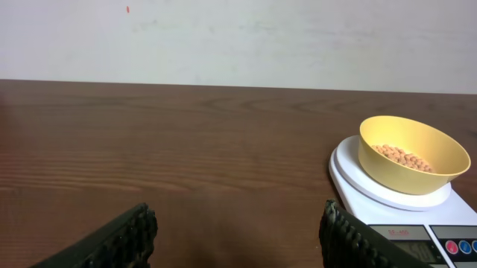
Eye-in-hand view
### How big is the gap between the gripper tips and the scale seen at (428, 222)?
Approximately 28.4 centimeters.

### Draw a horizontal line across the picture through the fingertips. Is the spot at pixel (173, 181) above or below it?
Above.

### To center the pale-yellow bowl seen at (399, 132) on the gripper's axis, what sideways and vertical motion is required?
Right: 22.6 centimeters / down: 7.5 centimeters.

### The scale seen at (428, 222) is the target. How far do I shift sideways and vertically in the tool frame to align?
Right: 21.3 centimeters / down: 13.6 centimeters.

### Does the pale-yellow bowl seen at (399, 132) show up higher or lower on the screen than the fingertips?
Higher.

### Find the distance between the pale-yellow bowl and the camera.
Approximately 34.0 centimeters.

